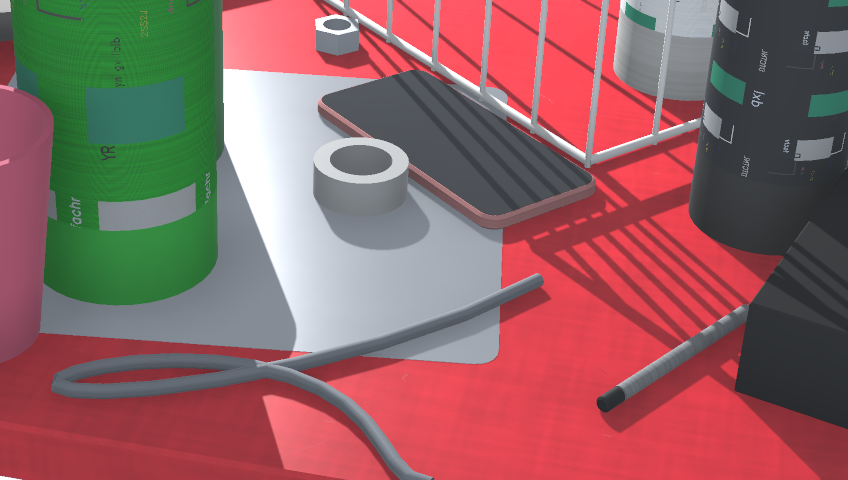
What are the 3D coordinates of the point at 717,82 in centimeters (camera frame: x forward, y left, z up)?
(83.8, -14.2, 7.6)

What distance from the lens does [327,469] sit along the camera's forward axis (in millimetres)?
701

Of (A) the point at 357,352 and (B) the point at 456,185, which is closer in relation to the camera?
(A) the point at 357,352

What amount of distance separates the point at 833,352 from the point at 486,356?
15.1 centimetres

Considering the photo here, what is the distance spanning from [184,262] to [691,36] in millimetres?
342

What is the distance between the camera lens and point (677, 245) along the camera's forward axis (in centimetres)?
86.3

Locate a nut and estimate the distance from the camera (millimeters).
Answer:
[336,34], 1022 millimeters

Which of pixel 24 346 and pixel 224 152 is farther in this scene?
pixel 224 152

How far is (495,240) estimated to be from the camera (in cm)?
85.9

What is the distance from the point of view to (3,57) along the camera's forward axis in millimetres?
1006

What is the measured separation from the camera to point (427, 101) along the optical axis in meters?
0.966

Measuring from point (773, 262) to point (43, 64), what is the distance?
36.4cm

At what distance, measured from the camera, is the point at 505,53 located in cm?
104.3

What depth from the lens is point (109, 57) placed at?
72.9 centimetres

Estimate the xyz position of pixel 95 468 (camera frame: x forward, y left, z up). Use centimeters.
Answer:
(71.8, 13.6, -9.5)

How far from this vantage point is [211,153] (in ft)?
2.598

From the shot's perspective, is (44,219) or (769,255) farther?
(769,255)

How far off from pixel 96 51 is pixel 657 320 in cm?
28.3
